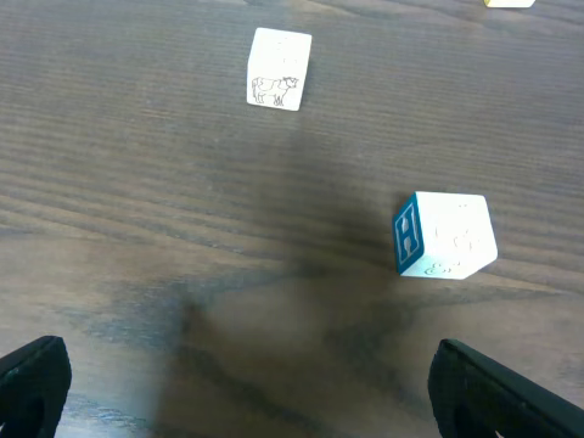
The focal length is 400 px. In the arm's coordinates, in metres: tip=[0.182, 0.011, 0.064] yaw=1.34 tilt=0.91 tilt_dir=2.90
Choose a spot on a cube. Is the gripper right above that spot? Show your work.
Cube: pixel (442, 224)
Spot straight below the gripper: (238, 383)
Gap right in the image ≈ 0.084 m
Gap up in the image ≈ 0.060 m
Image right, in the arm's axes = (cos(yaw), sin(yaw)) = (cos(1.34), sin(1.34)) = (0.229, 0.973)
Image up, in the arm's axes = (-sin(yaw), cos(yaw)) = (-0.973, 0.229)
Move = gap right · image right + gap up · image up = 0.084 · (0.229, 0.973) + 0.060 · (-0.973, 0.229) = (-0.039, 0.095) m
Goal = tip + move = (0.182, 0.011) + (-0.039, 0.095) = (0.143, 0.106) m
Length of the move = √((-0.039)² + 0.095²) = 0.103 m
Lined up (within 0.02 m)? 0.103 ≥ 0.02, so no
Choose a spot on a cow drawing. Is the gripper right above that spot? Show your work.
Cow drawing: pixel (265, 86)
Spot straight below the gripper: (238, 383)
Gap right in the image ≈ 0.012 m
Gap up in the image ≈ 0.147 m
Image right, in the arm's axes = (cos(yaw), sin(yaw)) = (cos(1.34), sin(1.34)) = (0.229, 0.973)
Image up, in the arm's axes = (-sin(yaw), cos(yaw)) = (-0.973, 0.229)
Move = gap right · image right + gap up · image up = 0.012 · (0.229, 0.973) + 0.147 · (-0.973, 0.229) = (-0.140, 0.045) m
Goal = tip + move = (0.182, 0.011) + (-0.140, 0.045) = (0.042, 0.056) m
Length of the move = √((-0.140)² + 0.045²) = 0.147 m
Lined up (within 0.02 m)? 0.147 ≥ 0.02, so no
